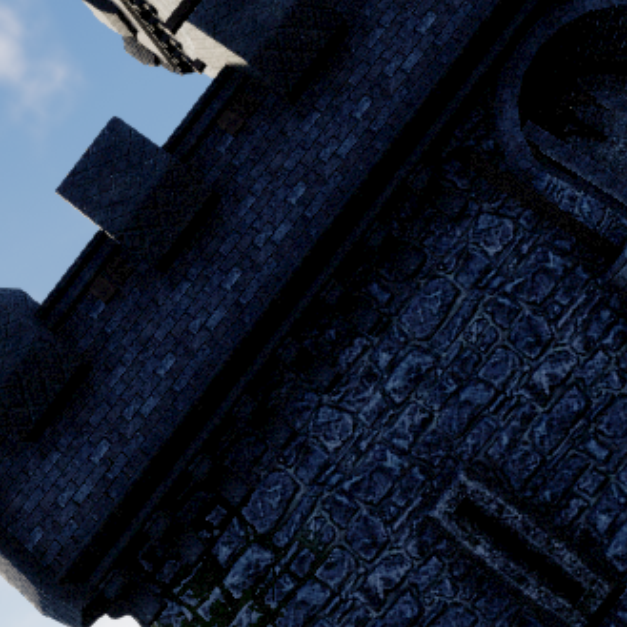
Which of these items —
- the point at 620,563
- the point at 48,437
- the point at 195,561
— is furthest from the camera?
the point at 48,437

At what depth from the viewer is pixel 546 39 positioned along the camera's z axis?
28.7 feet

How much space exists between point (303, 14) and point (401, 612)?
26.9ft

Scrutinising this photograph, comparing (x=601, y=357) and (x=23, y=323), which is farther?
(x=23, y=323)

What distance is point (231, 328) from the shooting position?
28.1 feet

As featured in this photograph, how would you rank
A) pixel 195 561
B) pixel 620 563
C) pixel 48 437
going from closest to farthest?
pixel 620 563
pixel 195 561
pixel 48 437

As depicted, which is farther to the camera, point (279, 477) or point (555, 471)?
point (279, 477)

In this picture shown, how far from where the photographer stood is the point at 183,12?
1927 cm

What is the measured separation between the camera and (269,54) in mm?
8784

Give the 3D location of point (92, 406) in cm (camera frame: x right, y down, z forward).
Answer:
(-305, 135, 882)

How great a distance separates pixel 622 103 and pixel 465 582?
609 inches

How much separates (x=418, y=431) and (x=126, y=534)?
4.21m

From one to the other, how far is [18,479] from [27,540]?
2.80ft

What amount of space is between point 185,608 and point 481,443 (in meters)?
4.69

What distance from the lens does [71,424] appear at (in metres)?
8.85

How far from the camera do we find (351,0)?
9188mm

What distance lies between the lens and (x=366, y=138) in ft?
28.5

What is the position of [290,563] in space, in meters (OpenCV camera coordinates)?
(-0.30, 3.44, 8.16)

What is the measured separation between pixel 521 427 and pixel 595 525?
1.54m

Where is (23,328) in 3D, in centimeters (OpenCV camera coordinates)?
(-387, 26, 873)

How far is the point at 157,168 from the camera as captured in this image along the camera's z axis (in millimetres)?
8752

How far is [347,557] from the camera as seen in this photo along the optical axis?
798 centimetres
